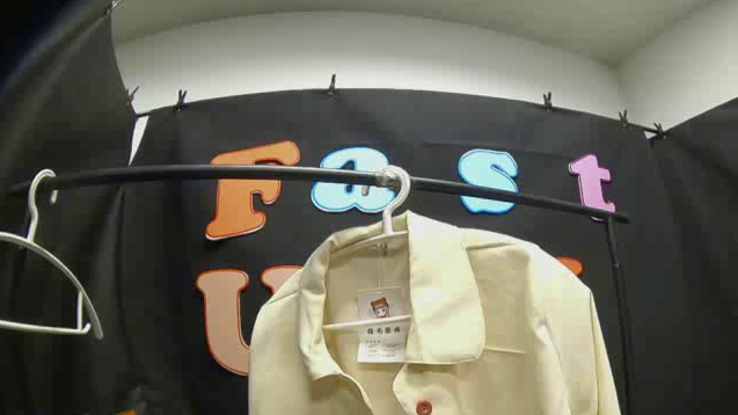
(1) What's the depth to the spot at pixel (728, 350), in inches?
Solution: 29.2in
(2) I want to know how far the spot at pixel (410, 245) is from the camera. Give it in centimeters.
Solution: 39.5cm
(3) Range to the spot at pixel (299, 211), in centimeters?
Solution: 107.4cm
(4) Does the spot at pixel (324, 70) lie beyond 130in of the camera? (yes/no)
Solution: no
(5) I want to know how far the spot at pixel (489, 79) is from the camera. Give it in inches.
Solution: 77.5in
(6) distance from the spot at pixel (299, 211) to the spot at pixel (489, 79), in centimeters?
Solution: 149.9cm
